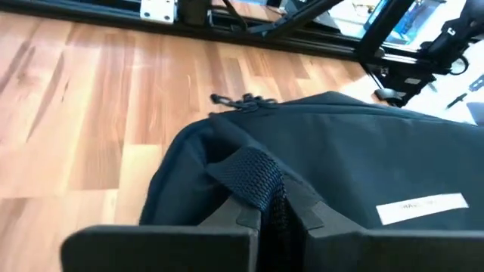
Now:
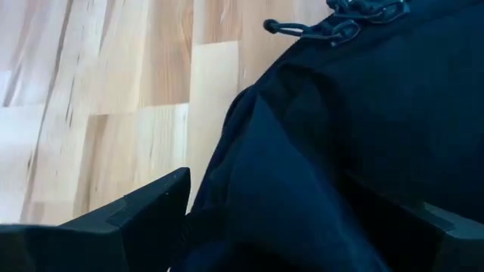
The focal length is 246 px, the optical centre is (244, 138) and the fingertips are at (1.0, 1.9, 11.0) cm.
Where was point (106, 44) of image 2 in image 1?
[36, 135]
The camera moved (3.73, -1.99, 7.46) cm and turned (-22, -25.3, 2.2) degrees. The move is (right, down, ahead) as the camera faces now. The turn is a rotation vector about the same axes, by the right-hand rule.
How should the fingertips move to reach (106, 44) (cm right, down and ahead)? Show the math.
In image 1: (36, 135)
Lens distortion: small
Corrected for the turn = (36, 135) rotated by (22, 25.3, -2.2) degrees = (170, 51)
Disparity in x = 170 - 106 = 64 px
Pixels from centre = 170 - 244 = -74 px
Depth = (focal length · move right - pixels from centre · move ahead) / disparity = (246 · 3.73 - (-74) · 7.46) / 64 = (917.58 - (-552.04)) / 64 = 1469.62 / 64 = 23.0 cm
Right of the camera ≈ -13.1 cm
Down from the camera ≈ -8.9 cm
Offset = (right, down, depth) - fingertips = (-13.1, -8.9, 23.0) - (1.0, 1.9, 11.0) = (-14.1, -10.8, 12.0) cm
Between the fingers? no
